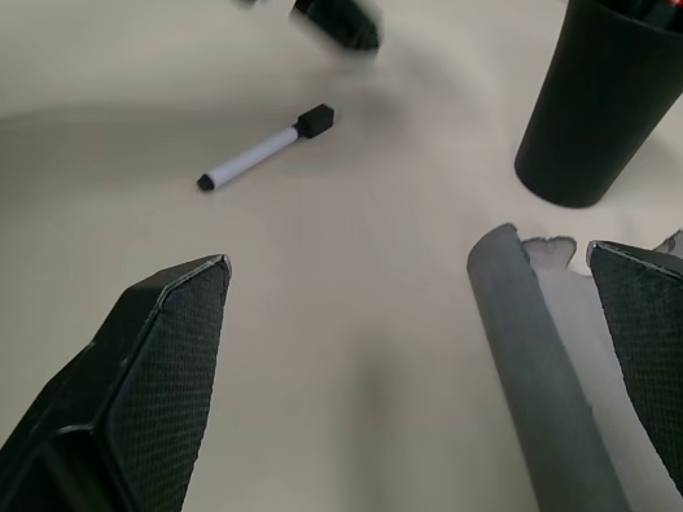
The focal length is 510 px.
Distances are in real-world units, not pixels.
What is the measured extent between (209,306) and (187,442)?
0.02 metres

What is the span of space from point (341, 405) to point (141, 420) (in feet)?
0.45

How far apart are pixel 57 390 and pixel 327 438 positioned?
5.38 inches

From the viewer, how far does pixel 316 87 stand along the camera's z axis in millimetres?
346

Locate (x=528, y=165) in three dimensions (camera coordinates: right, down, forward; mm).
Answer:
(112, -54, 301)

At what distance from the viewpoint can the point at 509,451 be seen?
19.2 centimetres

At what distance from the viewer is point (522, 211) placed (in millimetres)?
293

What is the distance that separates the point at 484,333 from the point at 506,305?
20mm

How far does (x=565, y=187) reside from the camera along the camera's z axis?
29.3cm

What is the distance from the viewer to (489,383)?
0.21m

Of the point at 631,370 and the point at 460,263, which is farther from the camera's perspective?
the point at 460,263

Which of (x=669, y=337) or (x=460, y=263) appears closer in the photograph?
(x=669, y=337)

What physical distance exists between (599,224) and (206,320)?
0.27 m

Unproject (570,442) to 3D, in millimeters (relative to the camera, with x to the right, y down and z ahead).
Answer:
(79, 64, 174)

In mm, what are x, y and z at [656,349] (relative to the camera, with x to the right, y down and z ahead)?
(49, 14, 78)

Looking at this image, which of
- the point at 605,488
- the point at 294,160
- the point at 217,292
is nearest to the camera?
the point at 217,292

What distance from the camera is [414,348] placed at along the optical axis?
0.712 ft

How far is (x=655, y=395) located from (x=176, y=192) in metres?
0.23

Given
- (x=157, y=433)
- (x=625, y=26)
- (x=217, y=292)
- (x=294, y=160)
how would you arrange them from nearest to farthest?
(x=157, y=433) → (x=217, y=292) → (x=625, y=26) → (x=294, y=160)

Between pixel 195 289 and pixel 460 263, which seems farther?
pixel 460 263

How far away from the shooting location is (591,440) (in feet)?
0.55

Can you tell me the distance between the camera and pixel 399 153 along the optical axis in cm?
31.1

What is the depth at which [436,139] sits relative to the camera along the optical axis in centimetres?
32.9
